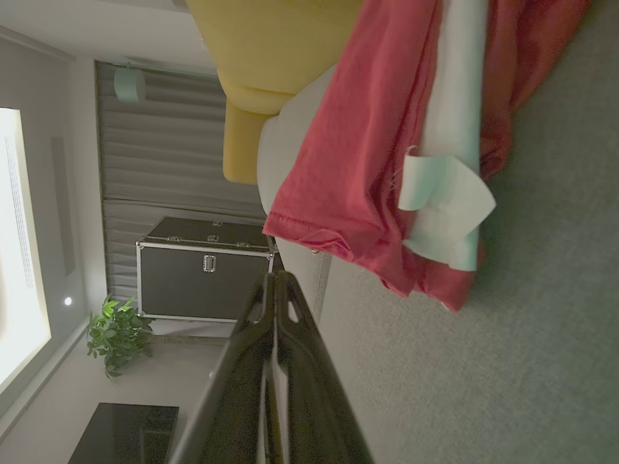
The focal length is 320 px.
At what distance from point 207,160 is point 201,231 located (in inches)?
34.69

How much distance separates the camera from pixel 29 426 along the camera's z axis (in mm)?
2202

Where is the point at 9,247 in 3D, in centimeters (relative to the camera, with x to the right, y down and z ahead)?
(-250.7, 11.3, 236.2)

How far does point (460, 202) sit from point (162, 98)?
12.026 ft

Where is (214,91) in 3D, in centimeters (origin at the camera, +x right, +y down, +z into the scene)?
(-96.6, -142.7, 324.8)

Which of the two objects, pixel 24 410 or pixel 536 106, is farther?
pixel 24 410

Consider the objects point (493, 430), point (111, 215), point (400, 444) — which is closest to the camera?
point (493, 430)

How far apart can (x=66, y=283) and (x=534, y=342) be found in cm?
415.6

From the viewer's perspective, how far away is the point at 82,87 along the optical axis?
2.973 meters

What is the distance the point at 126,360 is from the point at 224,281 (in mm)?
1493

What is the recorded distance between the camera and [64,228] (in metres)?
3.089

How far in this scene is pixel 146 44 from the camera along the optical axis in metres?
2.171

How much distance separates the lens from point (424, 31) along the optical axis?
0.501 feet

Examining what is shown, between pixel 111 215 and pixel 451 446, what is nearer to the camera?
pixel 451 446

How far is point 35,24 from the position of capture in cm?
185.2

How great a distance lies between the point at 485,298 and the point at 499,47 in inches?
4.30

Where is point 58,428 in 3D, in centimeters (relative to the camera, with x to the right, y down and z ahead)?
(-207.4, 162.4, 225.4)

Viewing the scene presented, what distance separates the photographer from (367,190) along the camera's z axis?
16.6cm

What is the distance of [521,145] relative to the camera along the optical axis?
156 mm

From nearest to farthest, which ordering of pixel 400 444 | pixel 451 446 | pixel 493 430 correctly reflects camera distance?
pixel 493 430, pixel 451 446, pixel 400 444

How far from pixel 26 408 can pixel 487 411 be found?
11.933ft

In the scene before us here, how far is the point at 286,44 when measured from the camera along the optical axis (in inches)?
27.33

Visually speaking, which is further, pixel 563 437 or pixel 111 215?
pixel 111 215
